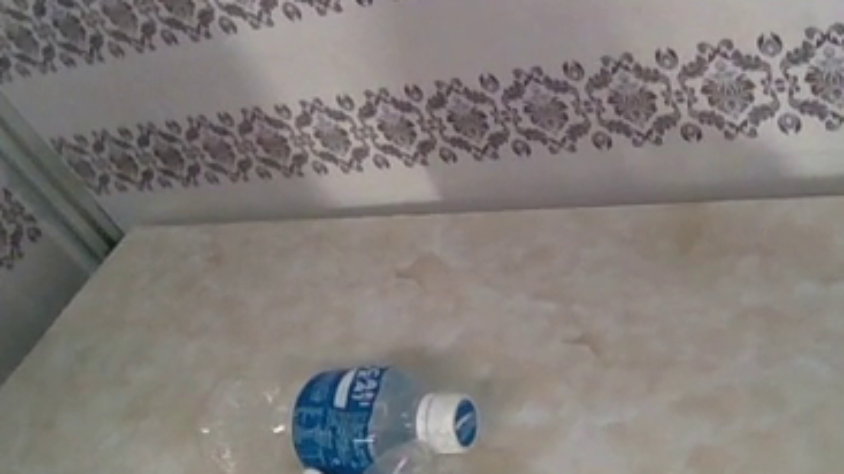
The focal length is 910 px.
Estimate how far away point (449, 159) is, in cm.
65.0
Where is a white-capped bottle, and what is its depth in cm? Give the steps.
Location: (357, 415)
Opposite edges: (293, 429), (476, 411)
Span in pixels = √((476 − 293)² + (429 − 411)²) = 184 px
Physical span ≈ 9.7 cm
Distance = focal length × physical span ÷ span in pixels = 910 × 9.7 ÷ 184 = 48.0 cm
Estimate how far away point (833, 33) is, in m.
0.48
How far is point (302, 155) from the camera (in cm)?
70.2
